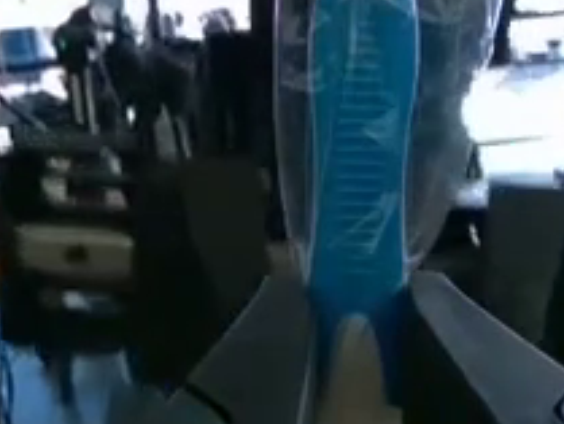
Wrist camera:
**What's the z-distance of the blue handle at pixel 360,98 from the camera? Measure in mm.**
Approximately 100 millimetres.

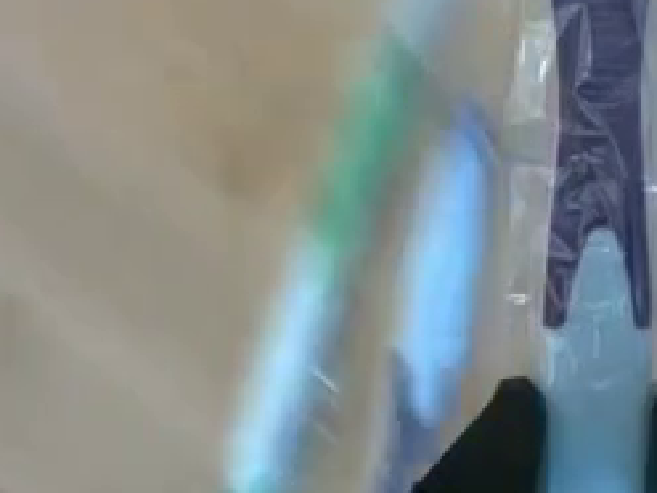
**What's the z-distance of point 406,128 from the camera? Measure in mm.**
Approximately 203 millimetres.

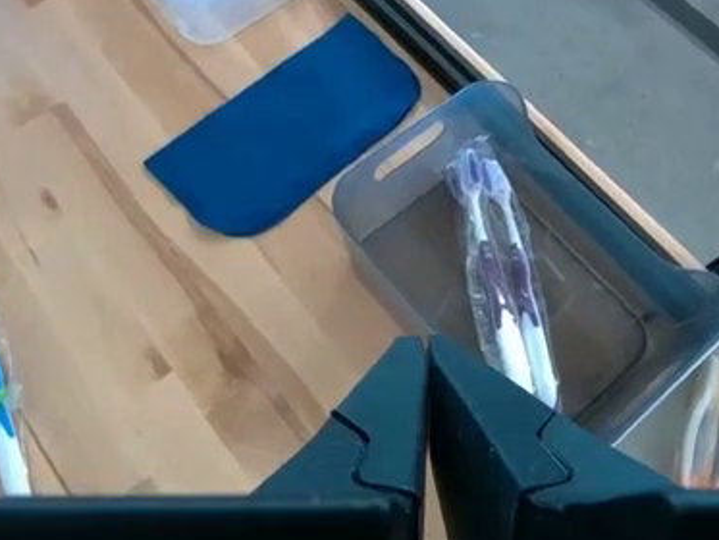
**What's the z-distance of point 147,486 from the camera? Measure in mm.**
Approximately 368 millimetres.

